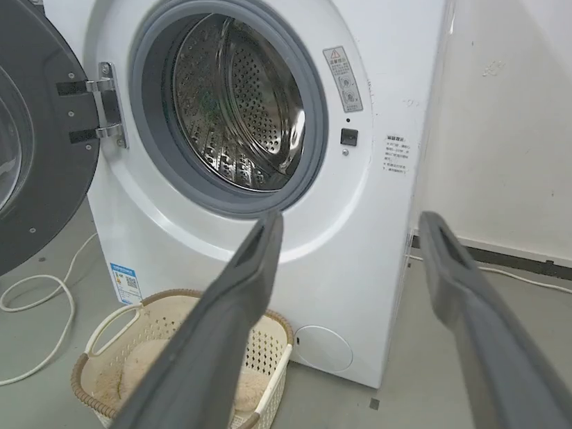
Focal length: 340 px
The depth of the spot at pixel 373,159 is 423 mm.
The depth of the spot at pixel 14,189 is 548 mm.
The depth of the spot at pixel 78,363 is 552 mm.
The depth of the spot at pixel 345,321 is 569 mm.
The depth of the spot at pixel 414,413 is 599 mm.
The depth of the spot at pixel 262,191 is 592 mm.
